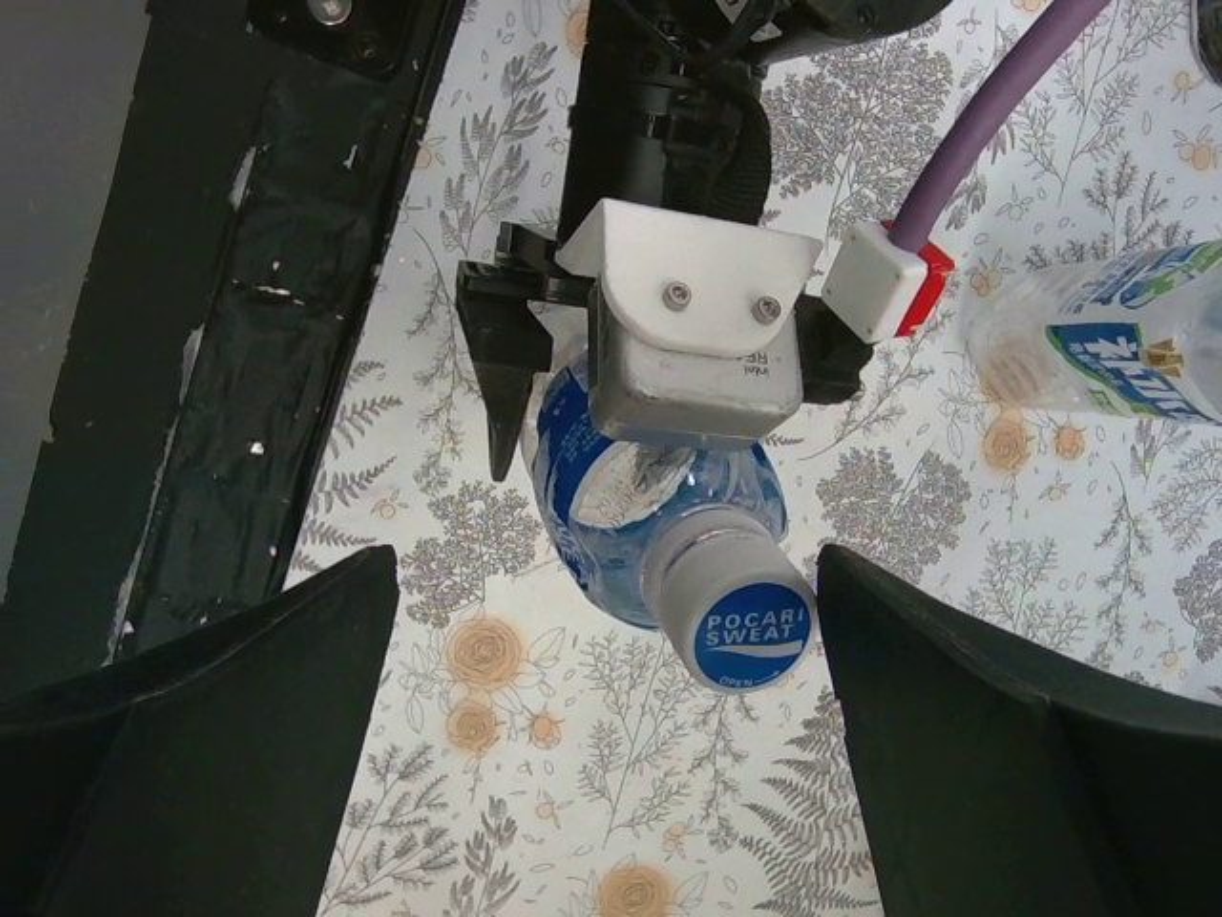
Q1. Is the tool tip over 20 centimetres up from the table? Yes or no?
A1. yes

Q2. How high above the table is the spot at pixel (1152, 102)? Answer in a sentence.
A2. It's 0.0 centimetres up.

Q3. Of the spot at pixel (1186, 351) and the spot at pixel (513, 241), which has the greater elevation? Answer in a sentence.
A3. The spot at pixel (1186, 351) is higher.

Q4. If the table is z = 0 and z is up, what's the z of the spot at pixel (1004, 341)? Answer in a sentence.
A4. It's 3.5 centimetres up.

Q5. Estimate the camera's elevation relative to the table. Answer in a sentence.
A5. The camera is at 38.7 centimetres.

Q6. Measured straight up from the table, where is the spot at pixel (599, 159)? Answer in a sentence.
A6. Its height is 15.6 centimetres.

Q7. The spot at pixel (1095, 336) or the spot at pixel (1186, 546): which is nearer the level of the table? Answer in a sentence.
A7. The spot at pixel (1186, 546) is lower.

